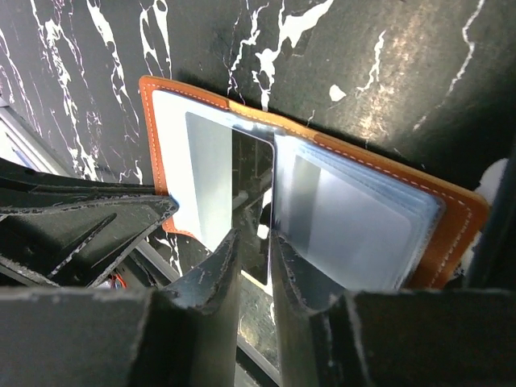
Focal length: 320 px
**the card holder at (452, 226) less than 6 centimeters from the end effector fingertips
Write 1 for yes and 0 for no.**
0

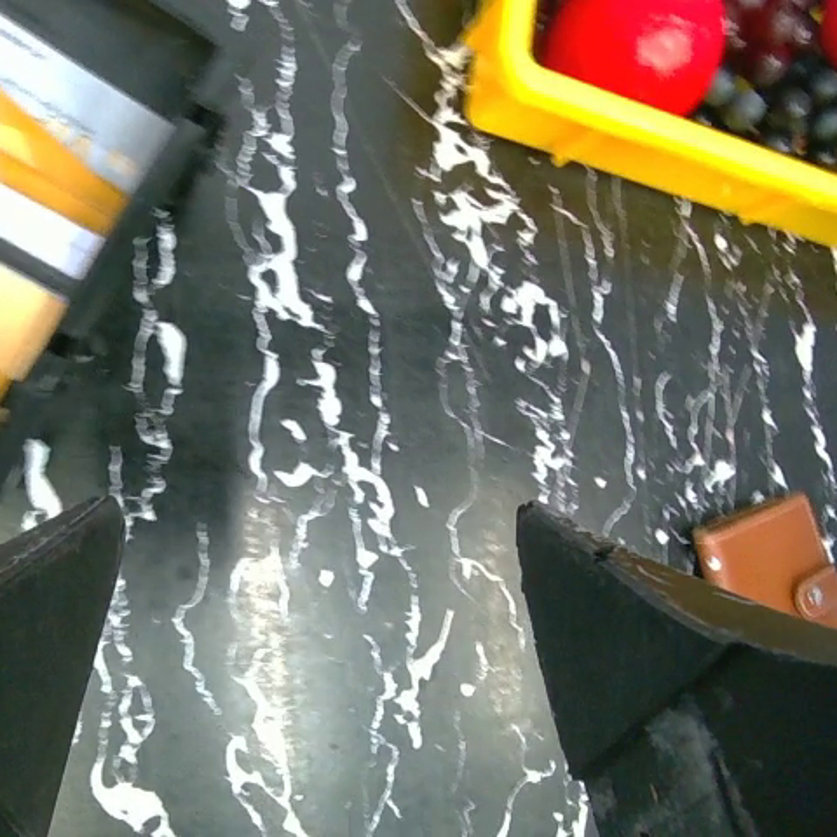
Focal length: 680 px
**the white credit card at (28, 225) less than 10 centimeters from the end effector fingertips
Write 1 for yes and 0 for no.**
0

